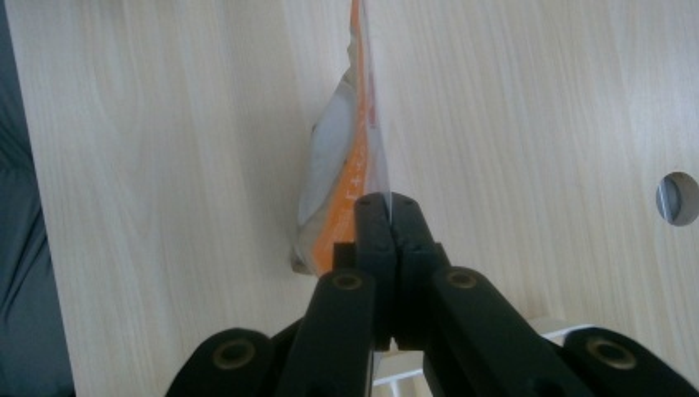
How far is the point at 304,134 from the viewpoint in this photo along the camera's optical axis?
0.276m

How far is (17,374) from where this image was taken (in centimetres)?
30.7

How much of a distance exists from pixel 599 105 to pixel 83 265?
43.2 cm

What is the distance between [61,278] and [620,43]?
49.0cm

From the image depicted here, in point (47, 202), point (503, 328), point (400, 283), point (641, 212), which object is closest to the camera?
point (503, 328)

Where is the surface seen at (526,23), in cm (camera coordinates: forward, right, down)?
(30.8, 15.3, -15.0)

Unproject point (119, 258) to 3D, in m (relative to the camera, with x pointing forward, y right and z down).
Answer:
(0.254, -0.164, 0.043)

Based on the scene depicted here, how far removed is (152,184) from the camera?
0.259m

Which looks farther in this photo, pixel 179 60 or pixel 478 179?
pixel 478 179

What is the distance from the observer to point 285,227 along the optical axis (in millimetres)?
271

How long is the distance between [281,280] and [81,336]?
0.466 ft

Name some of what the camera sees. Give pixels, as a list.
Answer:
- thin seal (369, 141)

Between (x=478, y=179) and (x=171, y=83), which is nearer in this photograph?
(x=171, y=83)

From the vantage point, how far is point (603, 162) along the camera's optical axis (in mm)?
313

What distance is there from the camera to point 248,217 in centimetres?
26.8

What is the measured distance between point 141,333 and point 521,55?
1.217 ft

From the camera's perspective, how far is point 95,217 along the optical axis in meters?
0.253

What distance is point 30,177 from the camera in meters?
0.322
